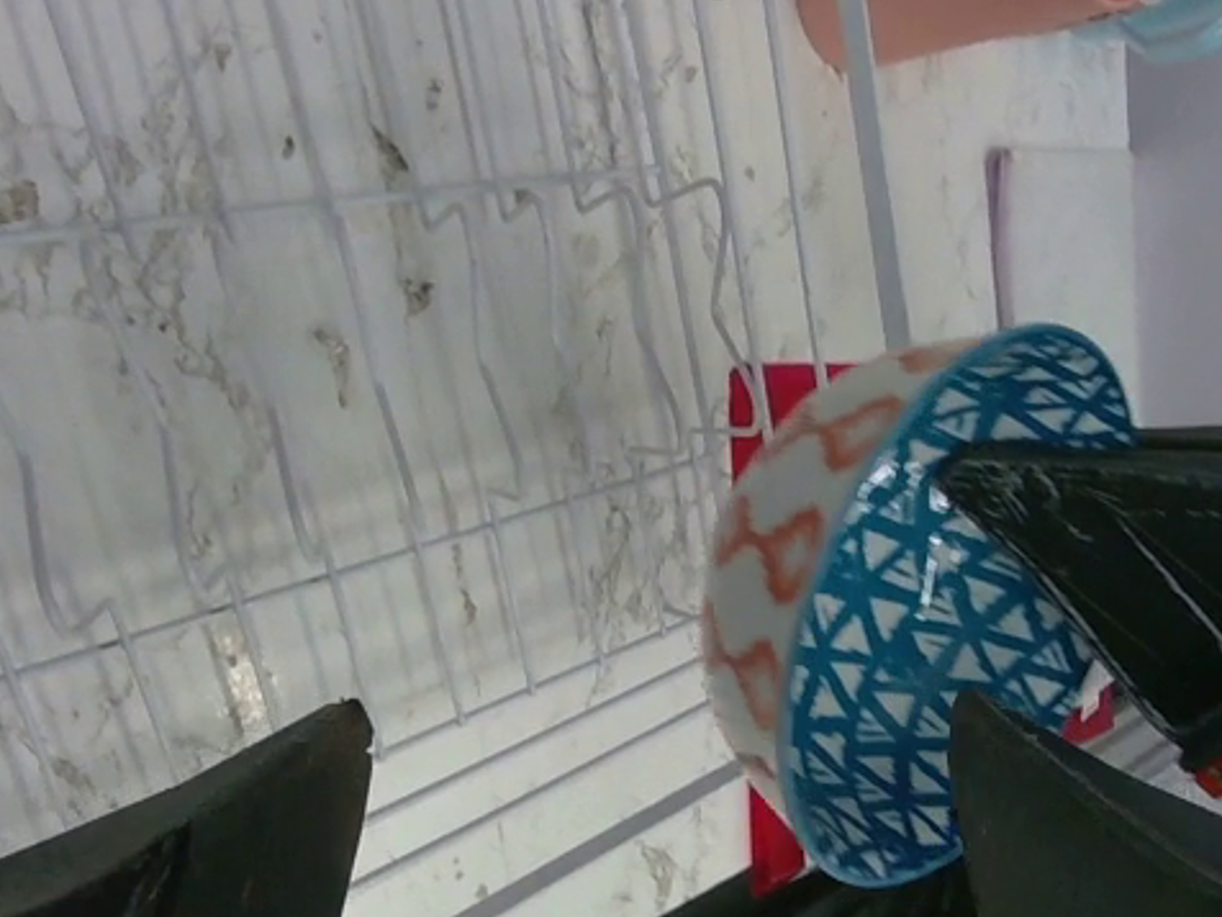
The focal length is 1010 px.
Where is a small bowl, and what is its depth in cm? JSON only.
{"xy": [922, 612], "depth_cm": 24.6}
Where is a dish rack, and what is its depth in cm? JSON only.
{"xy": [288, 324], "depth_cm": 31.7}
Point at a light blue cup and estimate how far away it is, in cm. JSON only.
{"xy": [1197, 16], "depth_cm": 50.4}
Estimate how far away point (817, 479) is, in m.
0.186
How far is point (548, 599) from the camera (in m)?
0.389
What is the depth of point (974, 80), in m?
0.527
